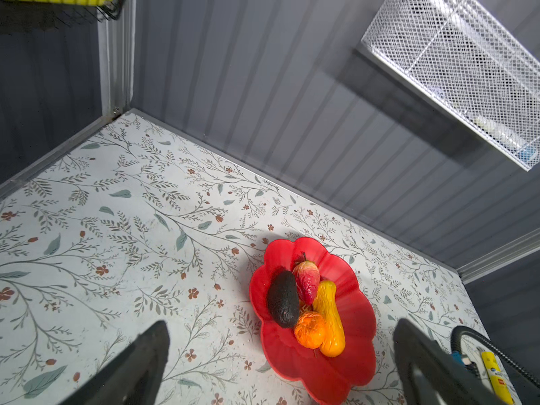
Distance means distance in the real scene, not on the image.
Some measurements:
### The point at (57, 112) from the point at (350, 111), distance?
They're about 22.9 in apart.

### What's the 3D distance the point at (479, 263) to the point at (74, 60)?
I get 48.0 in.

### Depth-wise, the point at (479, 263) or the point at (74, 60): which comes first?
The closer one is the point at (74, 60).

